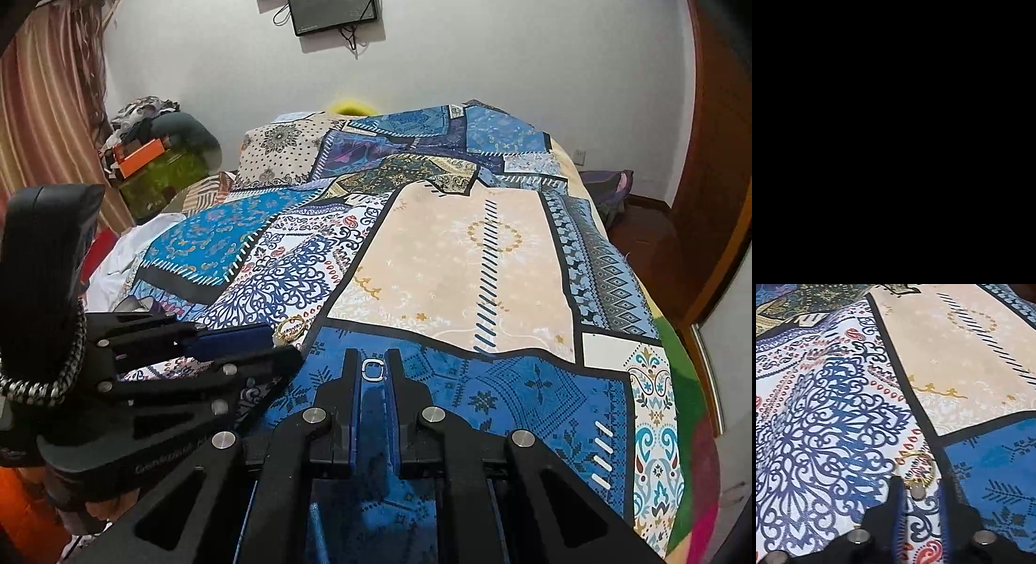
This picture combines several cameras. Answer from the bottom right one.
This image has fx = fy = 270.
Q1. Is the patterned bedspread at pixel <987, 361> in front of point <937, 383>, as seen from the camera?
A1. no

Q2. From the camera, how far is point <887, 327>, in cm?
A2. about 21.4 centimetres

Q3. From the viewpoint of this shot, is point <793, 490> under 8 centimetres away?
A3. no

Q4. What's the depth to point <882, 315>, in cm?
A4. about 22.4 centimetres

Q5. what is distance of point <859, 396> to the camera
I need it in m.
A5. about 0.159 metres

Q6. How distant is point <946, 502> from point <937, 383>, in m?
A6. about 0.094 metres

